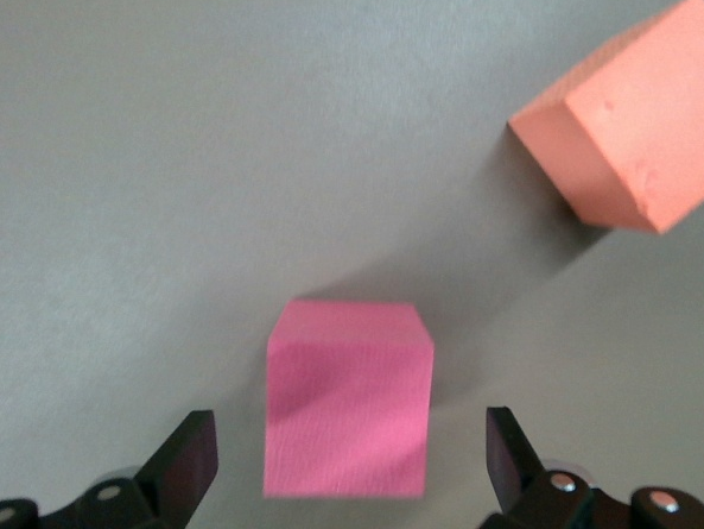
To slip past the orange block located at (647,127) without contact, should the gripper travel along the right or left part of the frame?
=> left
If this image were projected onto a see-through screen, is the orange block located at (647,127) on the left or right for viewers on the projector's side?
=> right
